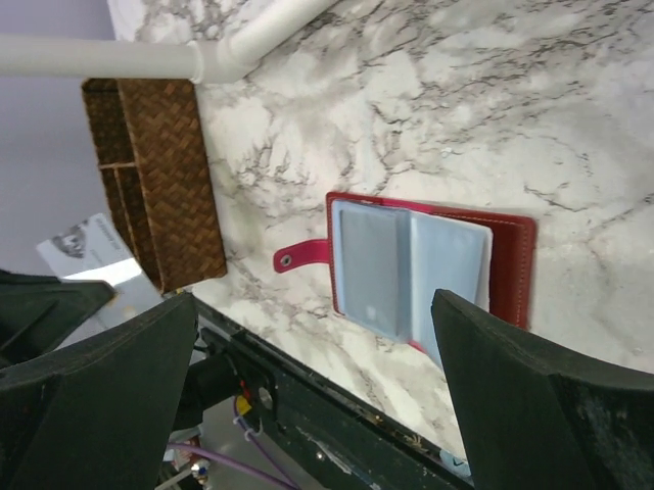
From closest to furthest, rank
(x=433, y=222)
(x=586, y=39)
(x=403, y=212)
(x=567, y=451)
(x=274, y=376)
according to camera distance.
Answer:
(x=567, y=451) < (x=586, y=39) < (x=433, y=222) < (x=403, y=212) < (x=274, y=376)

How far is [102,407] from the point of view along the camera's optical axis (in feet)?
0.280

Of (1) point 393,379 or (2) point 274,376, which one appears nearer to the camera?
(1) point 393,379

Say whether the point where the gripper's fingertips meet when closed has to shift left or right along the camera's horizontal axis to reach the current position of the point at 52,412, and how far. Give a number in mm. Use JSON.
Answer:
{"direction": "left", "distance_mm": 43}

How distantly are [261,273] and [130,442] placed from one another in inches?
13.60

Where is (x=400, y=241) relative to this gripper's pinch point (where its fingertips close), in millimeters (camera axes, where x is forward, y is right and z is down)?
(110, 51, -23)

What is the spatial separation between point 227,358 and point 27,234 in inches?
14.80

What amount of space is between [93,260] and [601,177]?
31.4 cm

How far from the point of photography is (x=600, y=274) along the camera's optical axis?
0.606 ft

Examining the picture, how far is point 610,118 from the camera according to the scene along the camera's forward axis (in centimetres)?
16.7

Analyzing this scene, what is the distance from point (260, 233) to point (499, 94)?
10.95 inches

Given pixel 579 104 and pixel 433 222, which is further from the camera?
pixel 433 222

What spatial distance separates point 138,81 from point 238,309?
0.931ft

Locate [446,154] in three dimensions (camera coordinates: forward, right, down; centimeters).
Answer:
(23.1, 6.7, -5.3)

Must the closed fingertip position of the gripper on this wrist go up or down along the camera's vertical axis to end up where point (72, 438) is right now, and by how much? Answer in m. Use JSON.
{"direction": "down", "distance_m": 0.017}

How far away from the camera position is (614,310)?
0.184m

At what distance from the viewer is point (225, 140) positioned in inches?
16.68

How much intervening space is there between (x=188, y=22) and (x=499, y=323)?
17.71 inches

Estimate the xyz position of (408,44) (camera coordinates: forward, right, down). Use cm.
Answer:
(23.0, 4.5, -11.7)

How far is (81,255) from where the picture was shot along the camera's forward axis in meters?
0.286

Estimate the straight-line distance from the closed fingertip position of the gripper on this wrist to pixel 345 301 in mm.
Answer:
173

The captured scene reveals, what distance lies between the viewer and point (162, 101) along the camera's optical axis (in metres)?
0.426

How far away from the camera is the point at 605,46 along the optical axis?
0.530ft

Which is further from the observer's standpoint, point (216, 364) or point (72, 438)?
point (216, 364)

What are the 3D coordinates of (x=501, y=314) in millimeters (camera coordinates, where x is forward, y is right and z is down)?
(226, 97, 38)

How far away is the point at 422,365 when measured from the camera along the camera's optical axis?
0.946ft

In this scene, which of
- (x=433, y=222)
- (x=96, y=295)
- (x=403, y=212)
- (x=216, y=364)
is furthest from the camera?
(x=216, y=364)
